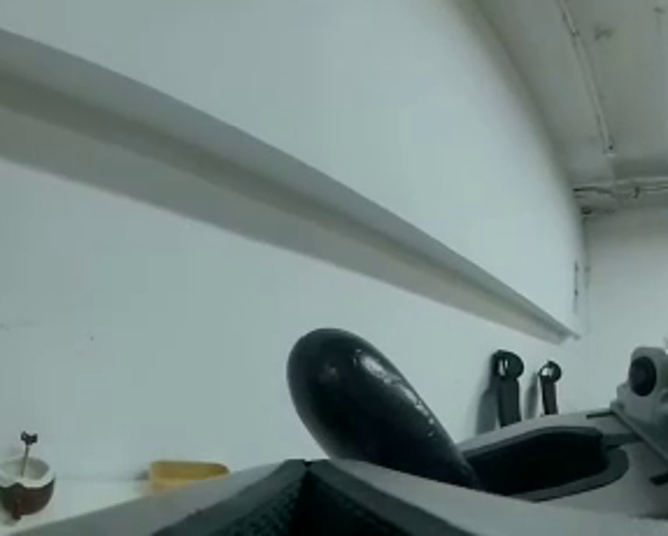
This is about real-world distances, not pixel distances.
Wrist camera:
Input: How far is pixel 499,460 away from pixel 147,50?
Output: Between pixel 499,460 and pixel 147,50, the distance is 29.8 in.
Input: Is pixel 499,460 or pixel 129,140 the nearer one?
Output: Between pixel 499,460 and pixel 129,140, the one more in the foreground is pixel 499,460.
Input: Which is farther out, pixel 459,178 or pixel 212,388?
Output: In this photo, of pixel 459,178 and pixel 212,388, the more distant one is pixel 459,178.
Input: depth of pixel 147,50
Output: From the lens, pixel 147,50 is about 21.3 in away.
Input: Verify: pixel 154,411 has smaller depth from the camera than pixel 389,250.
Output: yes
